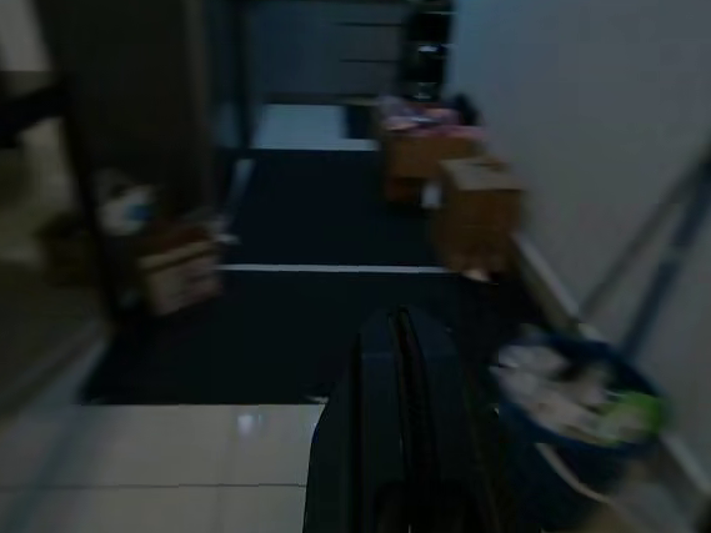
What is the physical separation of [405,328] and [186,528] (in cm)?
101.8

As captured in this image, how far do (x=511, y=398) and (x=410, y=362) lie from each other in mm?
900

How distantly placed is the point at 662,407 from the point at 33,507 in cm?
114.7

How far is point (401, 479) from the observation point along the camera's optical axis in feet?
0.233

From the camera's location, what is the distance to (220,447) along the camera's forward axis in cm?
107.9

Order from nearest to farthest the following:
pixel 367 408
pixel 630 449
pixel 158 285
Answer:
1. pixel 367 408
2. pixel 630 449
3. pixel 158 285

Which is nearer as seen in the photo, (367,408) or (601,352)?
(367,408)

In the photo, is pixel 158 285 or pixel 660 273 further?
pixel 158 285

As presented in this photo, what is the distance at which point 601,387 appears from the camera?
99.5cm

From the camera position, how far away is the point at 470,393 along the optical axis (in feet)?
0.271

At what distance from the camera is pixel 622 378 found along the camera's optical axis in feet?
3.239

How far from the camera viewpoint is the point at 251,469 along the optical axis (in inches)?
40.86

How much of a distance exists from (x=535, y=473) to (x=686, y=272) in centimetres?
47.5

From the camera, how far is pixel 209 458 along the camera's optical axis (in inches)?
41.55

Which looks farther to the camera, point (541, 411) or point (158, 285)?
point (158, 285)

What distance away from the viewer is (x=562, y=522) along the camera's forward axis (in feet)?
3.119

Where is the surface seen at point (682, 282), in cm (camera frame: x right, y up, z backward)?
(62.7, -3.1, -100.9)

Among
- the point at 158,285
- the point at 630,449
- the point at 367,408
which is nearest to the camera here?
the point at 367,408

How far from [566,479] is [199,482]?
0.677 metres

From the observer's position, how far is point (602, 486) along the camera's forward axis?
35.60 inches

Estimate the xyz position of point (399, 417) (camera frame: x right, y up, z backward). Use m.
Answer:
(0.006, -0.022, -0.076)

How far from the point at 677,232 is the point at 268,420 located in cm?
91.6

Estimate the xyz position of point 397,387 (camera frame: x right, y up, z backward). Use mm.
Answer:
(7, -19, -80)
